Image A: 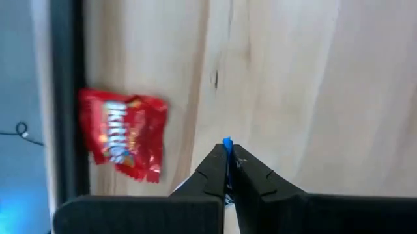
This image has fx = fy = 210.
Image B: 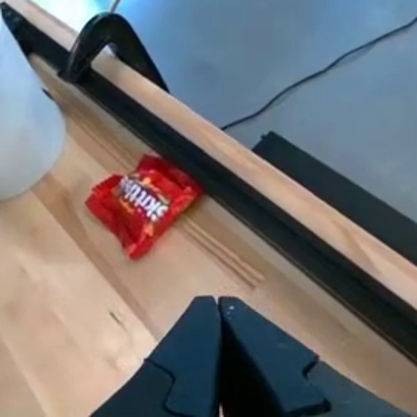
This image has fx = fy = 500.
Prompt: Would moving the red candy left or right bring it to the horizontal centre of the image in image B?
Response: right

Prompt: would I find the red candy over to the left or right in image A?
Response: left

